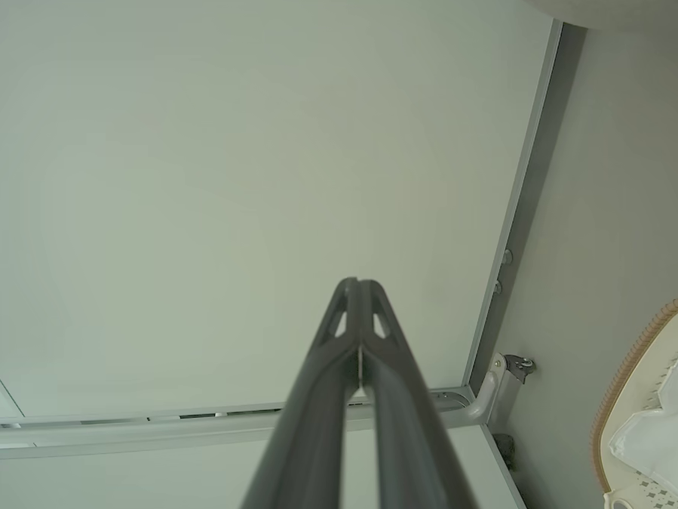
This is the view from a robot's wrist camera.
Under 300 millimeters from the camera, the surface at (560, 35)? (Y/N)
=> N.
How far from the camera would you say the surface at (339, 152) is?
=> 671 millimeters.
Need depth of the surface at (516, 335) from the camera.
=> 863 millimeters.
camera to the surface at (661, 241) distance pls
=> 492 millimeters.
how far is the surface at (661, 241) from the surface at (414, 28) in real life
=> 478 millimeters.
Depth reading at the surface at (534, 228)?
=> 786 millimeters.
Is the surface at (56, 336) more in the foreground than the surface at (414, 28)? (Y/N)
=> N.
